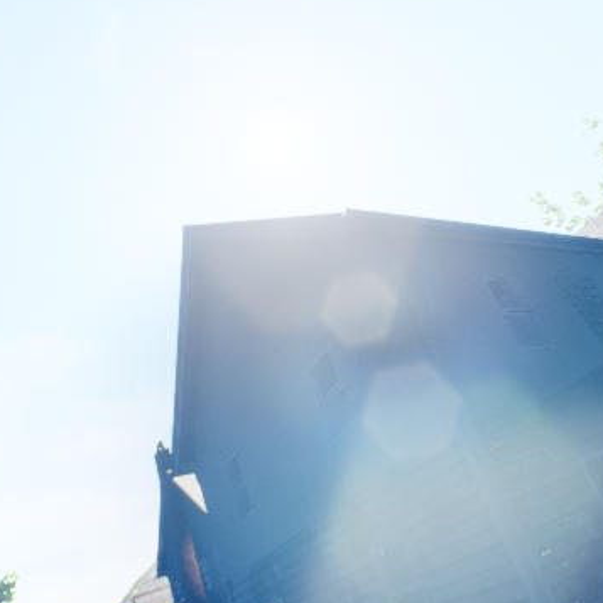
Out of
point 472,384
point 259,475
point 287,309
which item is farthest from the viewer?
point 259,475

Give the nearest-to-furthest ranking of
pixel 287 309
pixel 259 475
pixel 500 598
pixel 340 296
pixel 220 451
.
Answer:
1. pixel 500 598
2. pixel 340 296
3. pixel 287 309
4. pixel 259 475
5. pixel 220 451

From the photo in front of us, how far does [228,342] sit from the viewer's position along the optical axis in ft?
44.6

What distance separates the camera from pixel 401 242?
892cm

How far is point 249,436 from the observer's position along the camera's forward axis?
12758mm

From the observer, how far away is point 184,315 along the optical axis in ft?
48.0

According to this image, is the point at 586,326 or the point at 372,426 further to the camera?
the point at 586,326

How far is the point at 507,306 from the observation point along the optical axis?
482 inches

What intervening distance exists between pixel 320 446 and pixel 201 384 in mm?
6007

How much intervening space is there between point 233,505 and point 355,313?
7248 mm

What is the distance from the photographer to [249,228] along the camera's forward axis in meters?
11.3

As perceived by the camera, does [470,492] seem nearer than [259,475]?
Yes

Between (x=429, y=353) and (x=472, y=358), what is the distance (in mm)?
827

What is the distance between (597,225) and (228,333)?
14.8 metres

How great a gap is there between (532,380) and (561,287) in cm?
307

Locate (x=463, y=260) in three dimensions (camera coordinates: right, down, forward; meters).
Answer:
(2.91, -0.70, 9.42)

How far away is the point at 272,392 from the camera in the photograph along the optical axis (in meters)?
11.7

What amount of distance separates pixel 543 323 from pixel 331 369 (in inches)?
200

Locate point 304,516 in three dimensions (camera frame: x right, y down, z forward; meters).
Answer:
(0.09, 4.35, 10.62)

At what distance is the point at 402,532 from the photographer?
803 cm

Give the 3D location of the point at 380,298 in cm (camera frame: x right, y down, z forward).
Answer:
(128, -3, 847)

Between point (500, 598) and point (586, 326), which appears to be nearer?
point (500, 598)

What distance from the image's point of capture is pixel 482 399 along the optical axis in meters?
7.53
